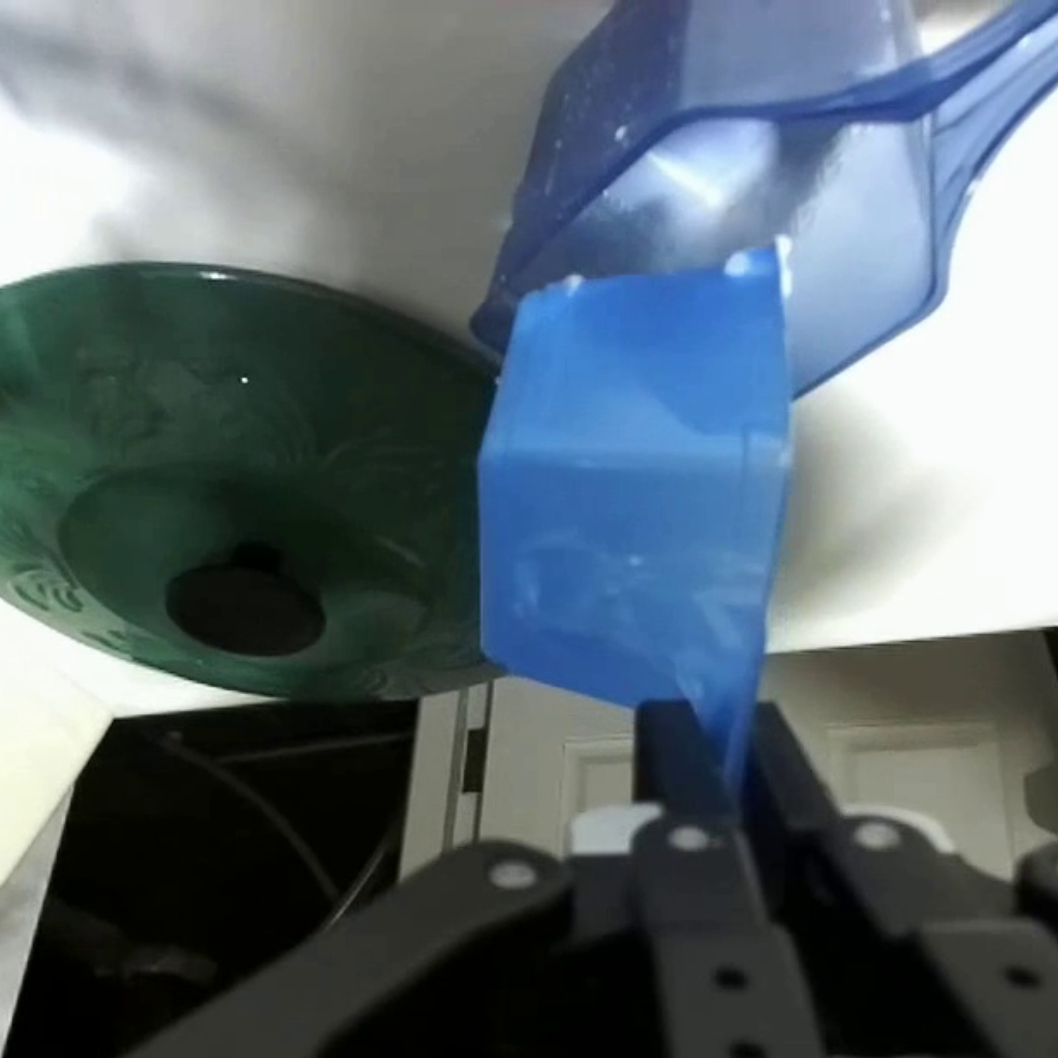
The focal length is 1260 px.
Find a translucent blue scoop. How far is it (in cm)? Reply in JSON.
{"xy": [631, 474], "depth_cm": 15.5}
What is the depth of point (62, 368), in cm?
34.9
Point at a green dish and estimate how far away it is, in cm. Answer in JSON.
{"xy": [181, 435], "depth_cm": 36.1}
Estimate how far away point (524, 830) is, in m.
1.609
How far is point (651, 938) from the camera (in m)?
0.106
